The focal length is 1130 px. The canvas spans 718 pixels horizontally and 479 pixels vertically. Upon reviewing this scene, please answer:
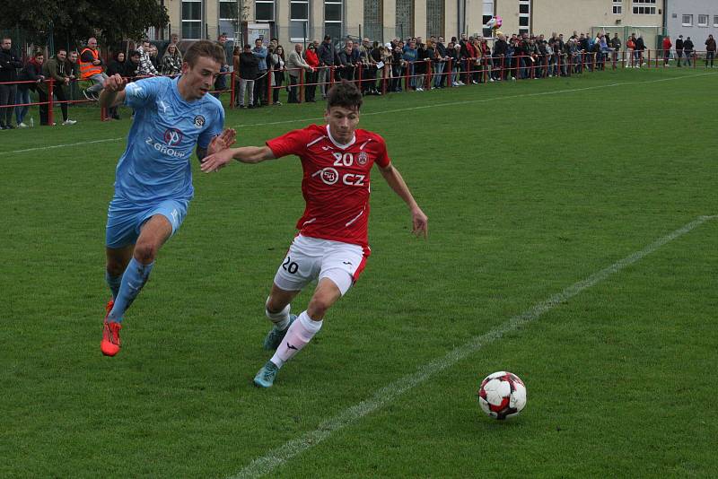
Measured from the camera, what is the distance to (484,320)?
8328mm

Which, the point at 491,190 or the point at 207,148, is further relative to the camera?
the point at 491,190

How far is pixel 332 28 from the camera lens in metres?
53.9

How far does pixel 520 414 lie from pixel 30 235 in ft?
24.3

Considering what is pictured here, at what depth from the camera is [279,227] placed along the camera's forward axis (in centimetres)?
1255

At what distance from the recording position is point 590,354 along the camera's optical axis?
7.37m

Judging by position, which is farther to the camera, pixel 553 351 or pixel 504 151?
pixel 504 151

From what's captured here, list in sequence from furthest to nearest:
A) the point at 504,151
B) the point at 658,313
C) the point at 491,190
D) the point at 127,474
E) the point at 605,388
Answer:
the point at 504,151 → the point at 491,190 → the point at 658,313 → the point at 605,388 → the point at 127,474

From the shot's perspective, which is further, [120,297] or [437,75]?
[437,75]

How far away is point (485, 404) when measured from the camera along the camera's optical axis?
19.6 feet

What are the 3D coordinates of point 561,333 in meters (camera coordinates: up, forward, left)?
(-0.66, 7.93, -1.42)

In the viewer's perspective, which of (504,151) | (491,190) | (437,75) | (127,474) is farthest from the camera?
(437,75)

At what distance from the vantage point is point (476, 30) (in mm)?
62875

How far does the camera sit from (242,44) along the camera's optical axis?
47781 mm

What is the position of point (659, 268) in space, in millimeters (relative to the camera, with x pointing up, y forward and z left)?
(-264, 10242, -2722)

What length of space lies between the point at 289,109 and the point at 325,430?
75.7 feet

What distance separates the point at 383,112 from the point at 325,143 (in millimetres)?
21495

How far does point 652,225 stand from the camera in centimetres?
1247

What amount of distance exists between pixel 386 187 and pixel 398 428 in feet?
31.4

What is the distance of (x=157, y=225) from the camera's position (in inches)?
276

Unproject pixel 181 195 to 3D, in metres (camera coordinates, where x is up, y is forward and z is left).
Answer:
(0.28, 7.37, 1.16)

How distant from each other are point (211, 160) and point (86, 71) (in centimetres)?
1994

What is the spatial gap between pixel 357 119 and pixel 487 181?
944 cm
